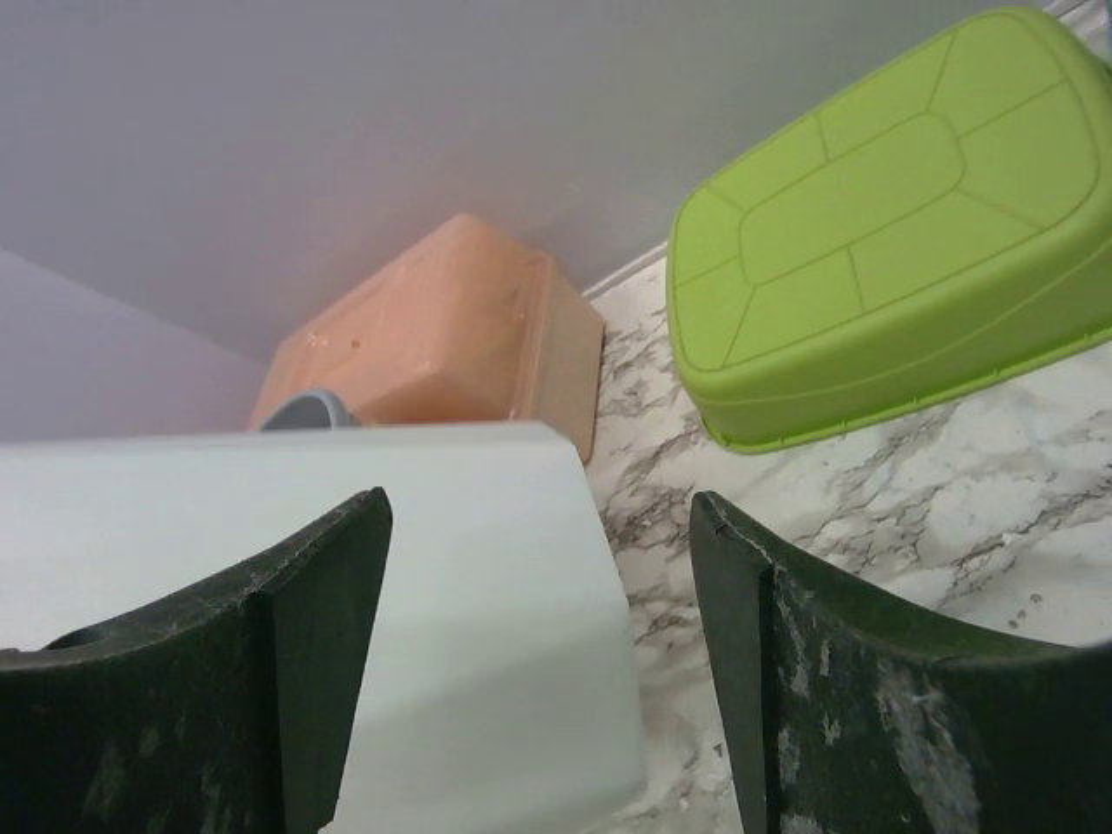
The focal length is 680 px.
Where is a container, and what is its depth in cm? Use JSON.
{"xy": [469, 330], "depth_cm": 60.7}
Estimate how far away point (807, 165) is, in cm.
53.9
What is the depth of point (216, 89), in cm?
62.4
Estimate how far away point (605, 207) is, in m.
0.724
